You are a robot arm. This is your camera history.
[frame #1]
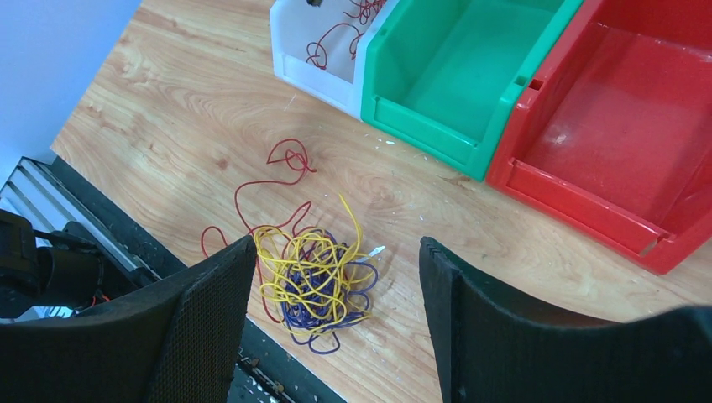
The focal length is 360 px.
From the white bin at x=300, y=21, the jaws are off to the right as seen in the photo.
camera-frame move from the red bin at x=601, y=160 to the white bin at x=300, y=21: 23.8 centimeters left, 14.7 centimeters up and 8.9 centimeters forward
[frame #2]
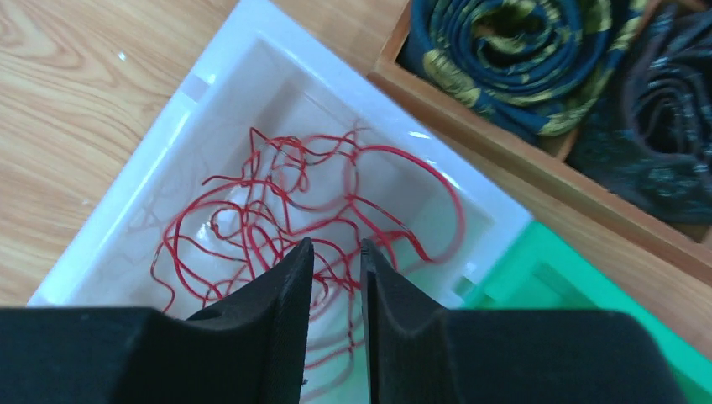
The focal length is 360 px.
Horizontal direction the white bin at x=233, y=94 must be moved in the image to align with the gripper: right.
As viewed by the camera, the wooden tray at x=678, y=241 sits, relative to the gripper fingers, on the right.
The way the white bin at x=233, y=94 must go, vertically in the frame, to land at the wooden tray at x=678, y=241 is down.
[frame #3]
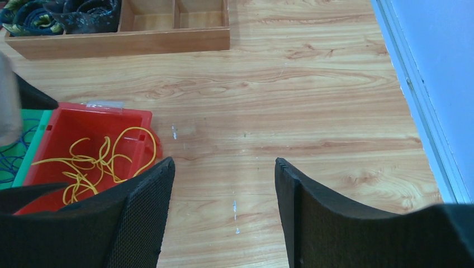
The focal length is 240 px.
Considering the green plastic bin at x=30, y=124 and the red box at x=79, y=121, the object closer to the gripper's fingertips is the red box.
